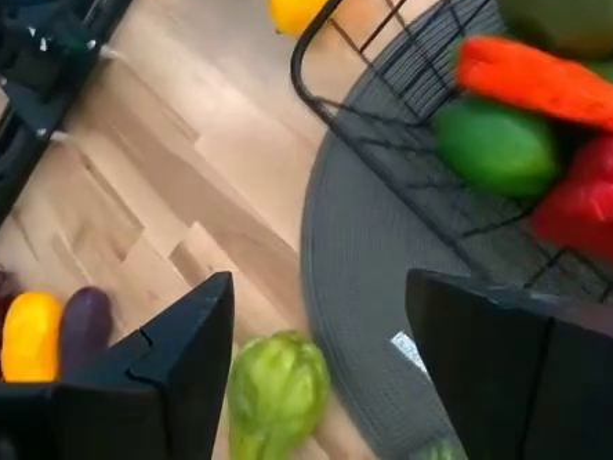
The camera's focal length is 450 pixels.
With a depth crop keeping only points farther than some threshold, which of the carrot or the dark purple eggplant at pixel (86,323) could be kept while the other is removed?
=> the dark purple eggplant
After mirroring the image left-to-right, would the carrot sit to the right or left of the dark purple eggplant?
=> left
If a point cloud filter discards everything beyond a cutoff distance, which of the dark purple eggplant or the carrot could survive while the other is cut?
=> the carrot
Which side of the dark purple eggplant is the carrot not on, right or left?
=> left
